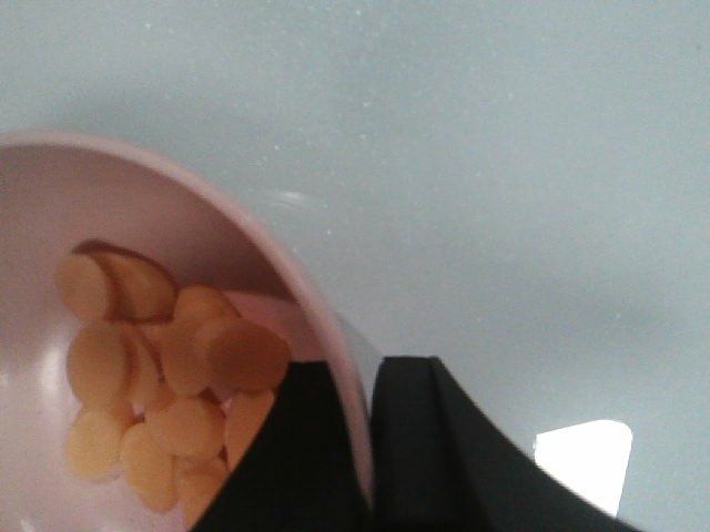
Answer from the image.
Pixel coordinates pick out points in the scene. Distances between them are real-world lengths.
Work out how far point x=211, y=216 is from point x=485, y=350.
8.2cm
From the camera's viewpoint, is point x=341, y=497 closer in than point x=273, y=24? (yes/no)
yes
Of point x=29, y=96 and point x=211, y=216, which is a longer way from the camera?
point x=29, y=96
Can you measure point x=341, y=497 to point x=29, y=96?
16.4cm
